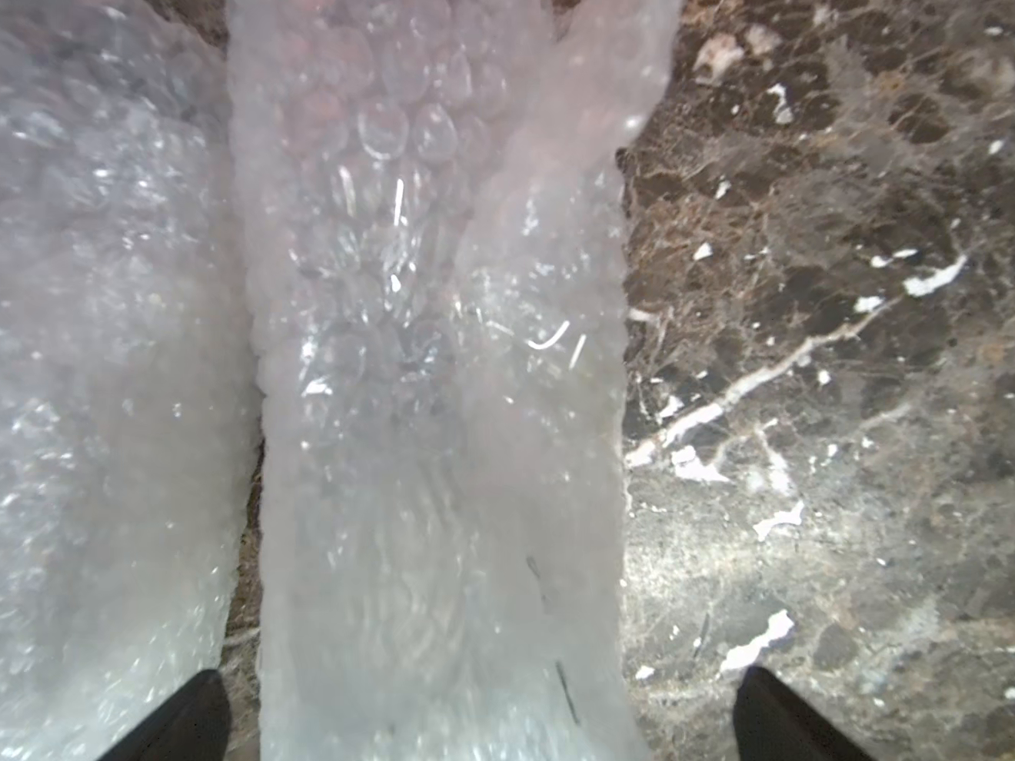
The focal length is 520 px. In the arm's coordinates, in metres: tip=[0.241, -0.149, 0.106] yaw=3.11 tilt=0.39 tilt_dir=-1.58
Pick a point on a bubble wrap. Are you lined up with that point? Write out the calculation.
Bubble wrap: pixel (7, 456)
Going straight down, the gripper lands at: (482, 532)
Offset right in the image ≈ -0.090 m
Offset up in the image ≈ 0.041 m
Image right, in the arm's axes = (cos(yaw), sin(yaw)) = (cos(3.11), sin(3.11)) = (-1.000, 0.032)
Image up, in the arm's axes = (-sin(yaw), cos(yaw)) = (-0.032, -1.000)
Move = offset right × image right + offset up × image up = -0.090 × (-1.000, 0.032) + 0.041 × (-0.032, -1.000) = (0.089, -0.044) m
Goal = tip + move = (0.241, -0.149) + (0.089, -0.044) = (0.330, -0.193) m
Length of the move = √(0.089² + (-0.044)²) = 0.099 m
Lined up (within 0.02 m)? 0.099 ≥ 0.02, so no
